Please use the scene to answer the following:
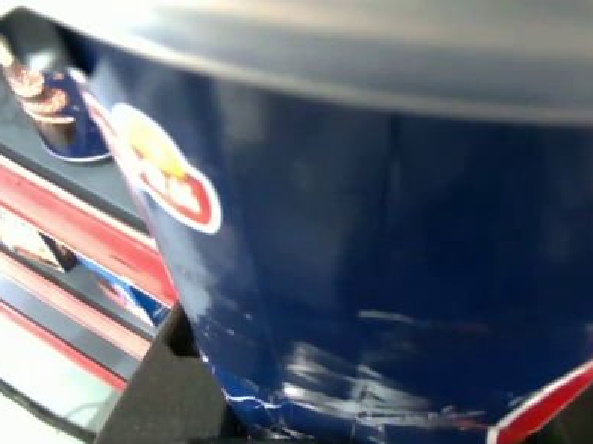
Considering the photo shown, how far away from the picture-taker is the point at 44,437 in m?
1.110

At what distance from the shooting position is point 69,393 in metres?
1.152

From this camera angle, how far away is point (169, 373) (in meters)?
0.077

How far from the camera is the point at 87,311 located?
28.18 inches

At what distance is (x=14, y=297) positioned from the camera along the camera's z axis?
3.817 feet

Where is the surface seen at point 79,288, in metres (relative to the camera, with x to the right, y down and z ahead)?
(-0.306, 0.095, 0.716)

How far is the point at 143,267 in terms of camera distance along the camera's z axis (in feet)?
1.012

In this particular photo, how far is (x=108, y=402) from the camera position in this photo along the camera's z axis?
3.753ft

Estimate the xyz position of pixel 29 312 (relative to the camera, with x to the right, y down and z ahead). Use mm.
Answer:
(-597, 204, 1138)

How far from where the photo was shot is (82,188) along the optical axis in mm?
317

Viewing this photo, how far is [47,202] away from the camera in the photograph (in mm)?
327

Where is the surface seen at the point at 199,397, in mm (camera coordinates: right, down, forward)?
(-14, 26, 73)
